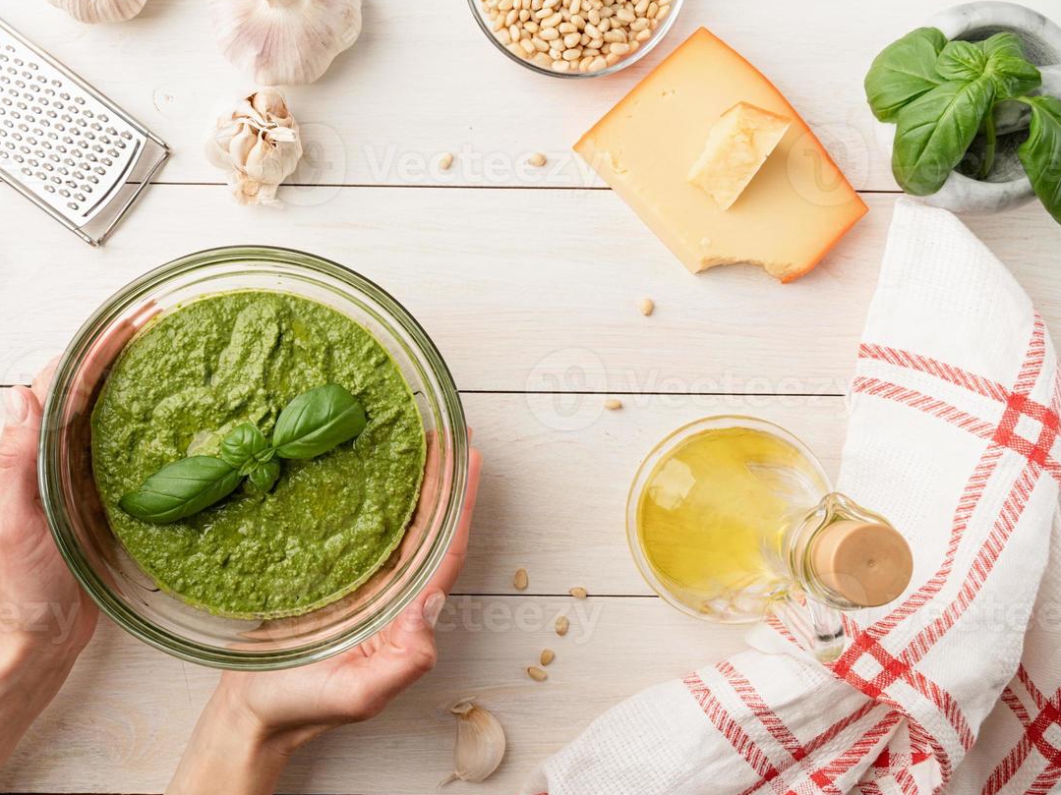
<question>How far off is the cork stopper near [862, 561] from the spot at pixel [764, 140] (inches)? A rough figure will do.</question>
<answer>Roughly 9 inches.</answer>
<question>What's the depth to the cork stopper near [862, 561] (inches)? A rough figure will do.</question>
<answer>Roughly 18 inches.</answer>
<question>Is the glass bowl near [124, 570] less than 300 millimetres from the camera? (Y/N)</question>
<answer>N.</answer>
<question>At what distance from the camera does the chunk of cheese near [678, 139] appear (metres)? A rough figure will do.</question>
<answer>Roughly 0.60 metres.</answer>
